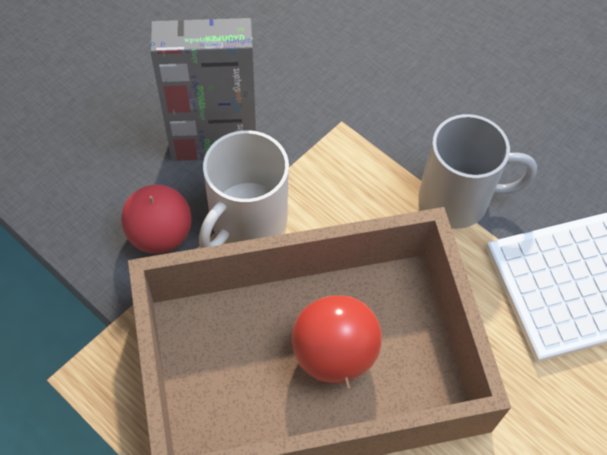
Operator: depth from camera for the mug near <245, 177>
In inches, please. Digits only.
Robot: 35.0
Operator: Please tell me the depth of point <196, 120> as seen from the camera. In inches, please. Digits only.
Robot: 33.7
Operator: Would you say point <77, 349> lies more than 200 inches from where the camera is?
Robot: Nope
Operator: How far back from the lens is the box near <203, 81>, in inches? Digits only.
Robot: 31.6
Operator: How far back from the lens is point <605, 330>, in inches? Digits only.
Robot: 32.1
